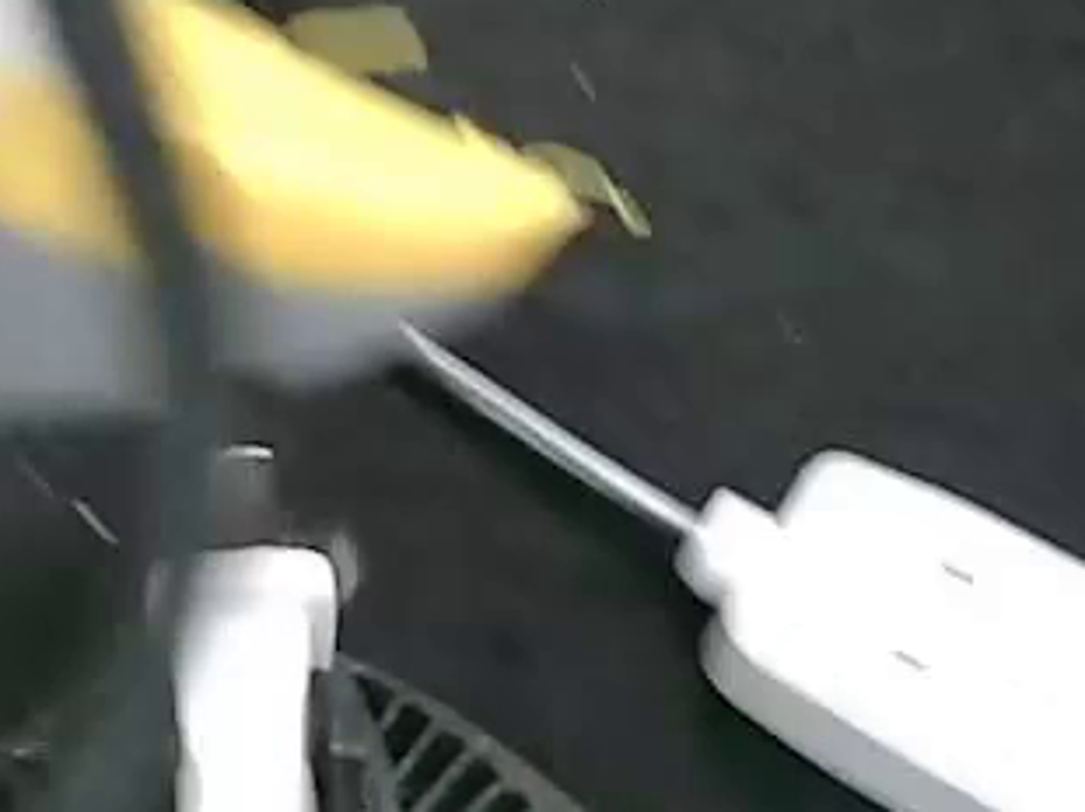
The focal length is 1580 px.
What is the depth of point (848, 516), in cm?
17.6
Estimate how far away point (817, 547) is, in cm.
17.5
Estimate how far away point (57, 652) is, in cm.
18.6
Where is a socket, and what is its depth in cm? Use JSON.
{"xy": [981, 670], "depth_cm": 16.6}
